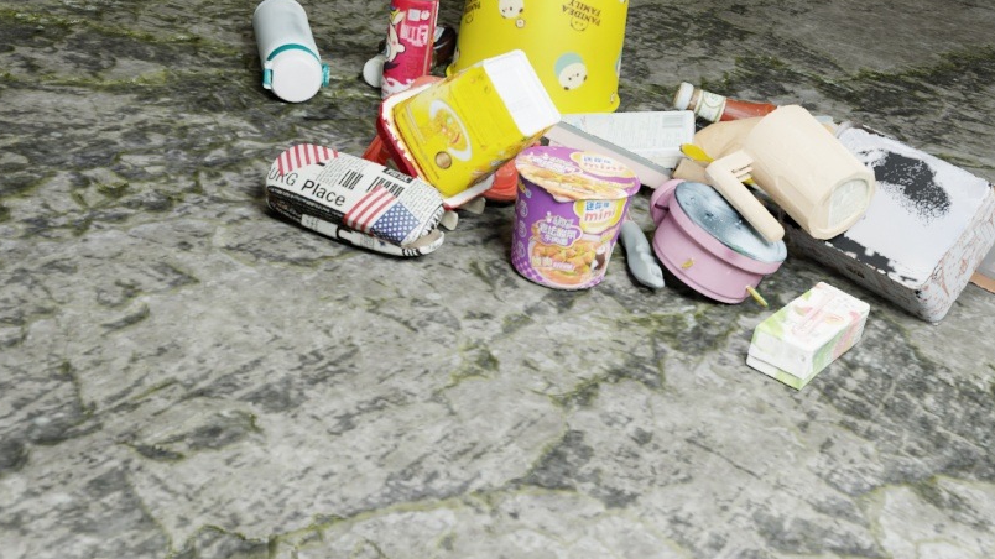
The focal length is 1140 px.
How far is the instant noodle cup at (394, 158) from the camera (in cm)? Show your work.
Edge pixels: (380, 121), (515, 197)
Real size ≈ 16.0 cm
Size in the image = sqrt((515 - 380)^2 + (197 - 121)^2) = 155 px
Depth = focal length * real size / size in the image = 1140 * 16.0 / 155 = 117.7 cm
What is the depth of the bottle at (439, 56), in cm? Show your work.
Edge pixels: (361, 71), (455, 45)
Real size ≈ 12.5 cm
Size in the image = sqrt((455 - 361)^2 + (71 - 45)^2) = 98 px
Depth = focal length * real size / size in the image = 1140 * 12.5 / 98 = 145.4 cm
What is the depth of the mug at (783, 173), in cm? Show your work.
Edge pixels: (747, 133), (846, 231)
Real size ≈ 12.9 cm
Size in the image = sqrt((846 - 747)^2 + (231 - 133)^2) = 139 px
Depth = focal length * real size / size in the image = 1140 * 12.9 / 139 = 105.8 cm
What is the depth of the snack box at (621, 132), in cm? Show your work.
Edge pixels: (559, 123), (695, 123)
Real size ≈ 14.8 cm
Size in the image = 695 - 559 = 136 px
Depth = focal length * real size / size in the image = 1140 * 14.8 / 136 = 124.1 cm
